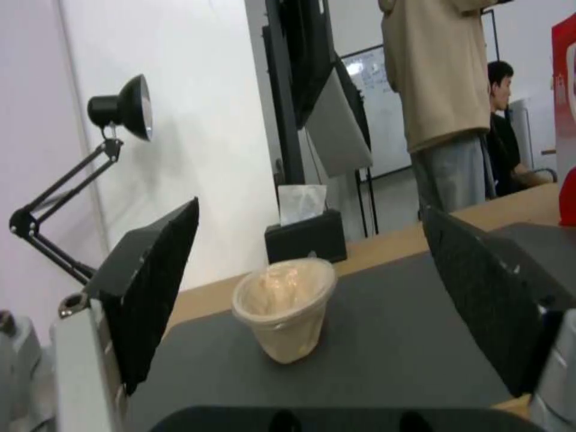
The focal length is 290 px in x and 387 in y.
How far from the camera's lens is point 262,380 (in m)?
0.378

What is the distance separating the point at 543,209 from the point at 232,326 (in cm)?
76.5

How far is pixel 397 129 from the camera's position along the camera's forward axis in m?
2.894

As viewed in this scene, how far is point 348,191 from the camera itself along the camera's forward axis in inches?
124.06

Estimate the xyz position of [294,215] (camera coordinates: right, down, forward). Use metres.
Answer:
(0.019, -0.003, 0.768)

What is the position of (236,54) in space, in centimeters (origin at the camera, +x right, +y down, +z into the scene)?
(-16.0, -38.0, 91.3)

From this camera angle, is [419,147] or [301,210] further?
[419,147]

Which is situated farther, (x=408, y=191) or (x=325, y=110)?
(x=408, y=191)

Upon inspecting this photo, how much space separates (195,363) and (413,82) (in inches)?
49.77

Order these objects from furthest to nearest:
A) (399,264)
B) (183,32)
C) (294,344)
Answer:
(183,32) → (399,264) → (294,344)

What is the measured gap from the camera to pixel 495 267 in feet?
0.293

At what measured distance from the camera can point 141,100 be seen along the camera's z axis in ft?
2.257

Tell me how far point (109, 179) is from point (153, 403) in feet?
2.447

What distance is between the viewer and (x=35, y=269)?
960 mm

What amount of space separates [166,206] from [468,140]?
1226 millimetres

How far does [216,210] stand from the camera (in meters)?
0.958

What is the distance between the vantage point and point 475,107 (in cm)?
118.7

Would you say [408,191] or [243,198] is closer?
[243,198]

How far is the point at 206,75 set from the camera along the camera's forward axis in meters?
0.919

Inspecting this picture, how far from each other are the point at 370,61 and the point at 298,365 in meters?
2.883

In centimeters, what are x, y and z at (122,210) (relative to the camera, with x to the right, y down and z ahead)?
(-54.8, -1.5, 96.3)

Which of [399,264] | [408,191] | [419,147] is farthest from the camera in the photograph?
[408,191]

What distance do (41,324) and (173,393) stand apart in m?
0.878
